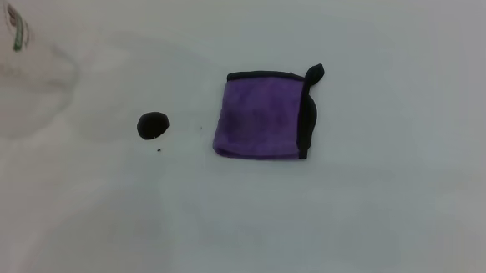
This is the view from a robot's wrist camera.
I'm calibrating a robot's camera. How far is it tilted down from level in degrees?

53 degrees

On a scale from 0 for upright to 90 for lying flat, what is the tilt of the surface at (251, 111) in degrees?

85 degrees

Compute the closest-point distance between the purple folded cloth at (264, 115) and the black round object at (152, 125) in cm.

6cm

